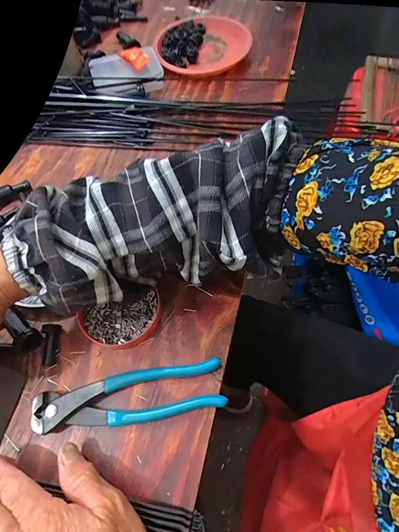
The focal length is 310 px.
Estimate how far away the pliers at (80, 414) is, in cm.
27.5
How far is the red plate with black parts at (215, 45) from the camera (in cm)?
50.5
